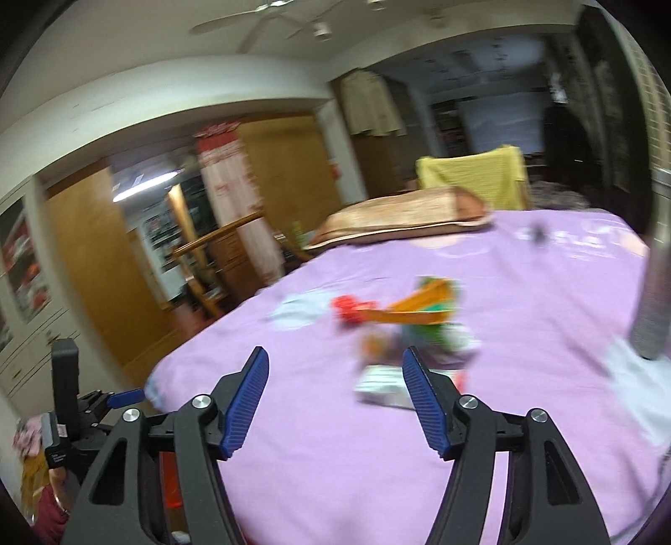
**camera to the red crumpled wrapper near (351, 309) distance pls**
0.388 metres

**Depth of the flat silvery packet near (380, 384) from the viewer?**
0.257 metres

**What's the depth to the point at (354, 424)?**
0.235 metres

**The point at (273, 216) — depth?**
2.185 metres

**The flat silvery packet near (380, 384) from the red crumpled wrapper near (351, 309), distance?**
0.150 metres

**What's the depth of the point at (213, 445) in this frame?**
0.059 metres

